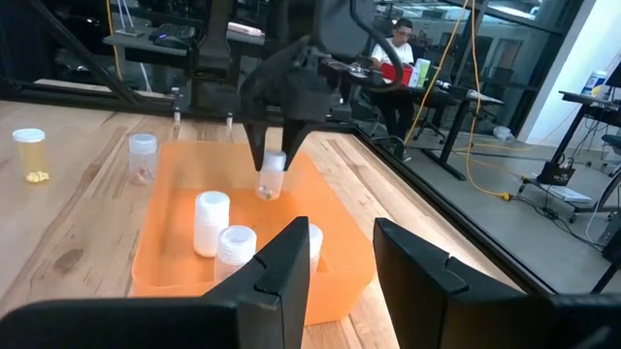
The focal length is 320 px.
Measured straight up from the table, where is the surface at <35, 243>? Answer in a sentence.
Its height is 0 mm.
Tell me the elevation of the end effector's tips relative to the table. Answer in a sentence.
I'd estimate 171 mm.
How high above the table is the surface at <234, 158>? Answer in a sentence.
Its height is 44 mm.
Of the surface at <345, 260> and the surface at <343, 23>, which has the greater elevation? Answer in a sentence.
It's the surface at <343, 23>.
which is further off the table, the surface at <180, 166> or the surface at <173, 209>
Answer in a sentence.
The surface at <180, 166> is higher.
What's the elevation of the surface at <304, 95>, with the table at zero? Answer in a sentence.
Its height is 166 mm.
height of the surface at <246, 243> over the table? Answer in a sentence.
It's 63 mm up.
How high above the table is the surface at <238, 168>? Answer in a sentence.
It's 30 mm up.
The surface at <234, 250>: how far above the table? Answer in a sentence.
It's 59 mm up.
